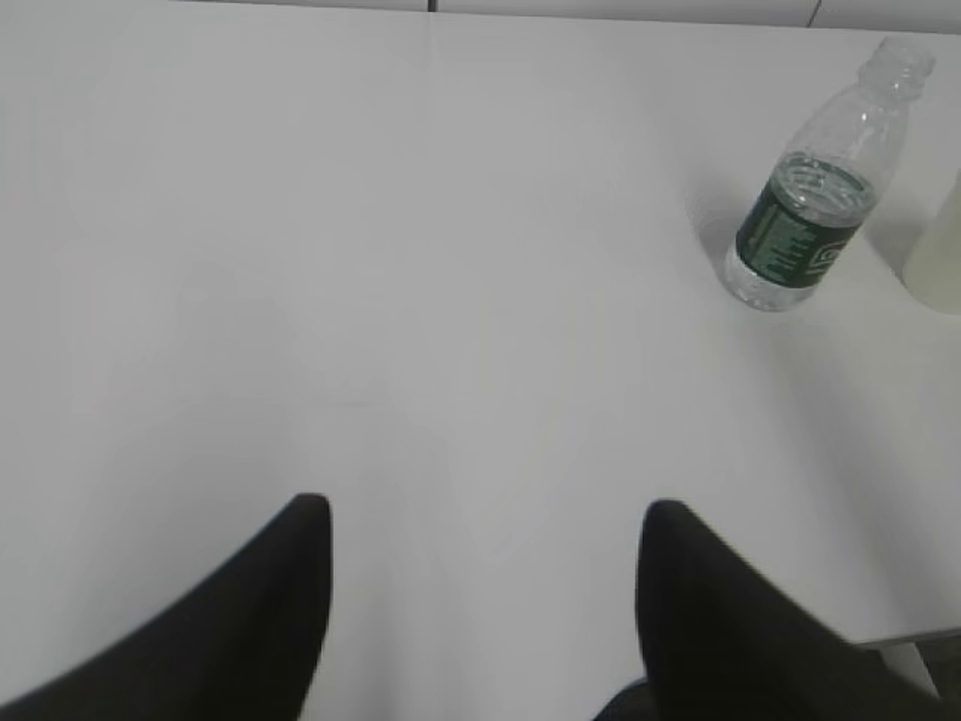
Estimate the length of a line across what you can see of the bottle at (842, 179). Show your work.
True size ≈ 6.0 cm
Endpoints: (787, 144), (878, 203)
Size in the image = √((878 - 787)² + (203 - 144)²) = 108 px
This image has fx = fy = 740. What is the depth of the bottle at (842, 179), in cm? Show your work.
Depth = focal length × true size / size in the image = 740 × 6.0 / 108 = 41.1 cm
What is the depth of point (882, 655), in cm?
34.1
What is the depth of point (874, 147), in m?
0.404
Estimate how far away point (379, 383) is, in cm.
40.4
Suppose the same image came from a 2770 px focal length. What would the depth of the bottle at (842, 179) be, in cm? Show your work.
Depth = focal length × true size / size in the image = 2770 × 6.0 / 108 = 153.9 cm
